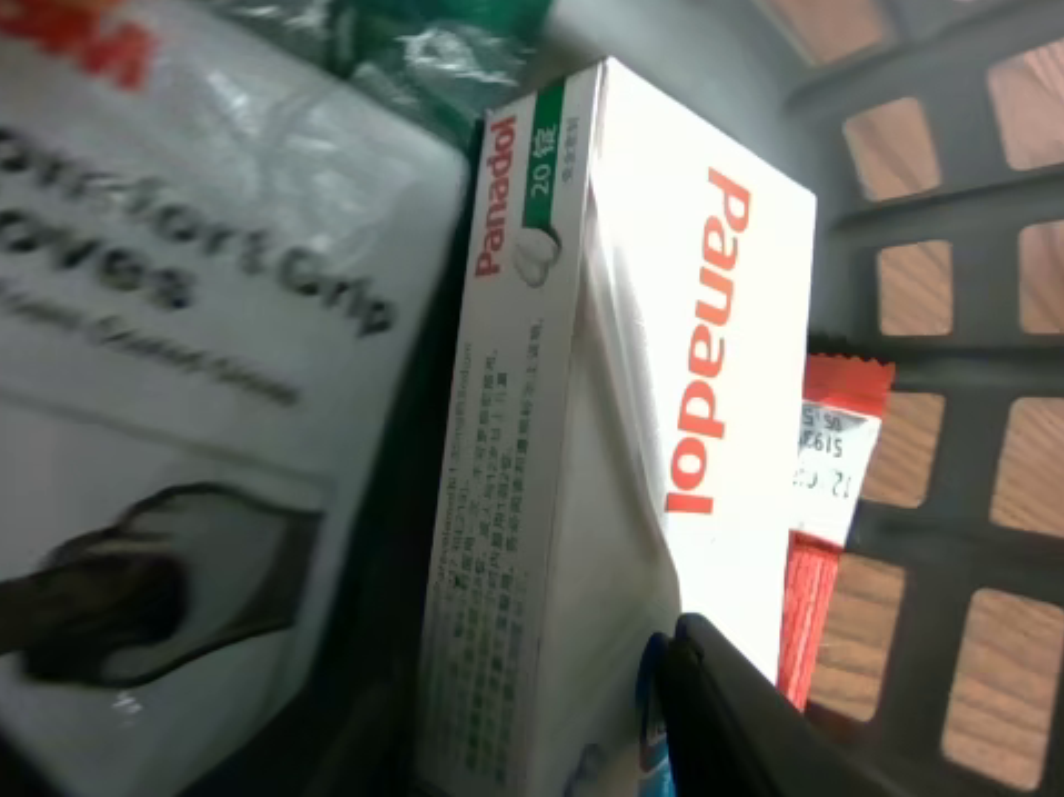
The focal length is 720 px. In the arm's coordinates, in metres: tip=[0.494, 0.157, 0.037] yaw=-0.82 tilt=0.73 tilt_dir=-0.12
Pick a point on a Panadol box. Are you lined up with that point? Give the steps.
Panadol box: at (623, 451)
Spot straight below the gripper: (524, 653)
Error right in the picture ≈ 0.003 m
Error up in the picture ≈ 0.028 m
Picture right, in the arm's axes = (cos(yaw), sin(yaw)) = (cos(-0.82), sin(-0.82)) = (0.682, -0.731)
Picture up, in the arm's axes = (-sin(yaw), cos(yaw)) = (0.731, 0.682)
Move = error right × picture right + error up × picture up = 0.003 × (0.682, -0.731) + 0.028 × (0.731, 0.682) = (0.023, 0.017) m
Target = tip + move = (0.494, 0.157) + (0.023, 0.017) = (0.517, 0.174) m
Distance to move = √(0.023² + 0.017²) = 0.029 m
Lined up (within 0.02 m)? 0.029 ≥ 0.02, so no
